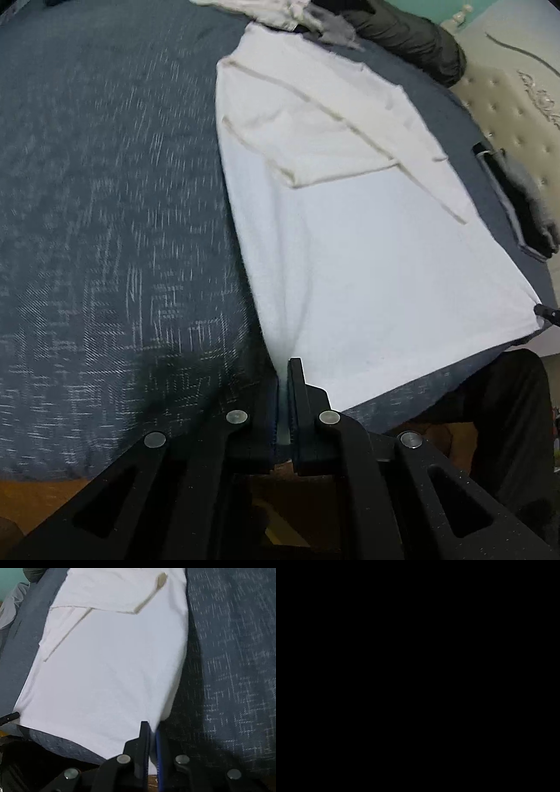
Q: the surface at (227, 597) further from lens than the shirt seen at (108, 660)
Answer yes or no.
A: No
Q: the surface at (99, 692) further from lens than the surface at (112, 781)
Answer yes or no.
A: Yes
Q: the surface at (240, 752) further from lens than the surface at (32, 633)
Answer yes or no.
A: No
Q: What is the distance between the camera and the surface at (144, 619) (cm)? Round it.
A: About 25 cm
